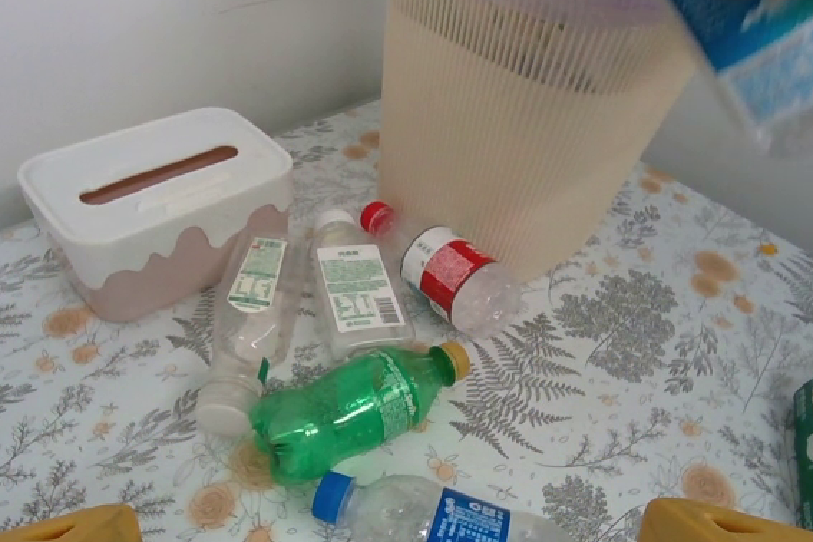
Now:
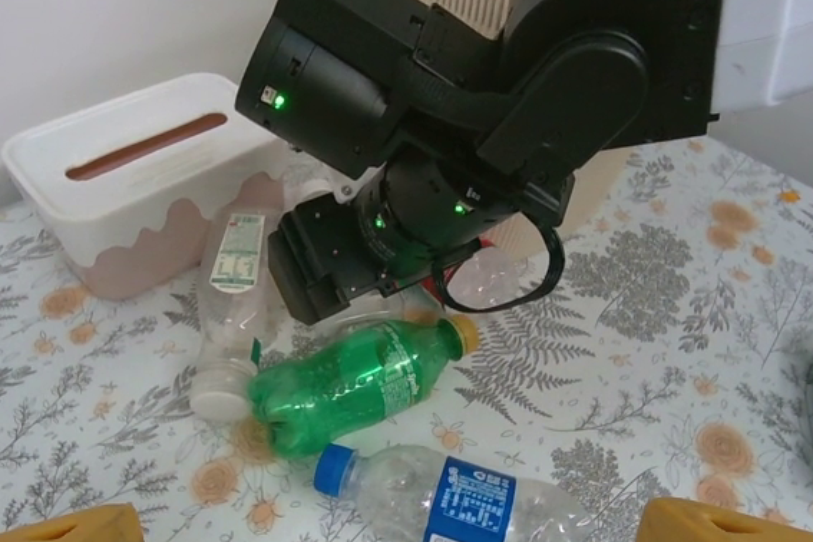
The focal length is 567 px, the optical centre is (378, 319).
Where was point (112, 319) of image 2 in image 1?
[115, 340]
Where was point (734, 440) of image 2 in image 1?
[718, 482]
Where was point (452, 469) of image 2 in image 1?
[448, 499]
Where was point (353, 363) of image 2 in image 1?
[352, 388]
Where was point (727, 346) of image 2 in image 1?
[710, 390]
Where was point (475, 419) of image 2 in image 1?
[469, 452]
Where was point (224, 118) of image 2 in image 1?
[235, 151]
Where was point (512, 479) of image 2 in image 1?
[507, 511]
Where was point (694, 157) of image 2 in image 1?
[679, 208]
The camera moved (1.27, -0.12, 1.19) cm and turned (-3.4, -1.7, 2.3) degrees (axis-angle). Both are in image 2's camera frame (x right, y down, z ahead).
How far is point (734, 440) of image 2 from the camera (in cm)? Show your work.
Match in image 1: (718, 482)
Lens distortion: small
Corrected for the turn = (718, 482) rotated by (3.4, 1.7, -2.3) degrees = (742, 435)
Shift in x = 742 − 734 = 8 px, too small to triangulate
Depth ≈ 40.5 cm
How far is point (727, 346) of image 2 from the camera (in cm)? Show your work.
Match in image 1: (710, 390)
Lens distortion: small
Corrected for the turn = (710, 390) rotated by (3.4, 1.7, -2.3) degrees = (733, 343)
Shift in x = 733 − 727 = 6 px, too small to triangulate
Depth ≈ 46.1 cm
